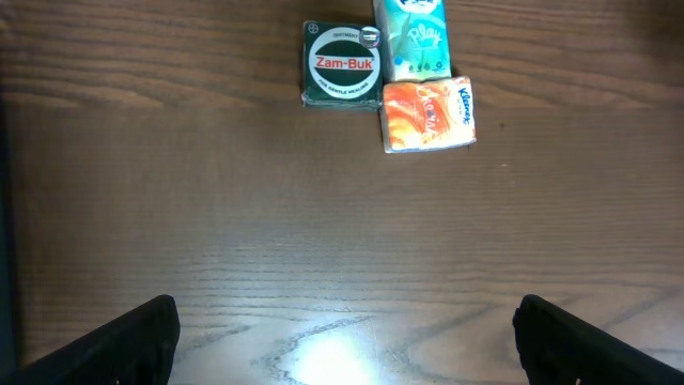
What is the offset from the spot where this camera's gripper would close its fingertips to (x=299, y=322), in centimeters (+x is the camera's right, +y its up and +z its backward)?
(-3.8, -7.6, -20.1)

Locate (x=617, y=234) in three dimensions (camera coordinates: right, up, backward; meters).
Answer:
(0.262, -0.040, -0.330)

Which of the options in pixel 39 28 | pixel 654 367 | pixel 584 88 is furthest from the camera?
pixel 584 88

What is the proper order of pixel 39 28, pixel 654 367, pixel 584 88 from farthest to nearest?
pixel 584 88, pixel 39 28, pixel 654 367

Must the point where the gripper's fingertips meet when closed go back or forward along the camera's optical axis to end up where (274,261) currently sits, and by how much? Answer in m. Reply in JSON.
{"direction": "forward", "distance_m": 0.196}

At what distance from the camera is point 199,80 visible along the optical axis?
0.280m

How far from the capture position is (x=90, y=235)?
0.897 feet

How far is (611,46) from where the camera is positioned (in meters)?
0.324

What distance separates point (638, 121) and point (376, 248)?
0.282 meters

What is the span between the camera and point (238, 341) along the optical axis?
11.42 inches

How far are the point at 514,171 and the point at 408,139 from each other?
0.115 meters

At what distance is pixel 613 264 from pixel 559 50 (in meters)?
0.210

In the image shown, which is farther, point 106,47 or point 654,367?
point 106,47

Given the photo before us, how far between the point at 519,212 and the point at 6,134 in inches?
16.87

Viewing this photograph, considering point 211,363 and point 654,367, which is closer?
point 654,367

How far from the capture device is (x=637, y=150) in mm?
331

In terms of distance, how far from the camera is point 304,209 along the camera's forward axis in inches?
11.55

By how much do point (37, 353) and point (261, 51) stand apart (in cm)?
29.9

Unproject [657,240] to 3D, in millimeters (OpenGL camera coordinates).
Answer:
(306, -45, -336)

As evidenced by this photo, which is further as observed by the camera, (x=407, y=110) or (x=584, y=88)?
(x=584, y=88)

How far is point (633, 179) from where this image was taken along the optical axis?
0.331 meters

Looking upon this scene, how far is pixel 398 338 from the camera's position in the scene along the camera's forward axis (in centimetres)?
30.7

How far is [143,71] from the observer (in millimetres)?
275

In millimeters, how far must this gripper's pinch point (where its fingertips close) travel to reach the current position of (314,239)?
202

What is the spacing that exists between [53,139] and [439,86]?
0.306 meters

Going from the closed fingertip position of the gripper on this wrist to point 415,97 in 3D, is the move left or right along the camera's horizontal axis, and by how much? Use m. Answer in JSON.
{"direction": "right", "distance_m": 0.056}

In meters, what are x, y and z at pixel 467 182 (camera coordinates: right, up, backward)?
(0.109, 0.010, -0.310)
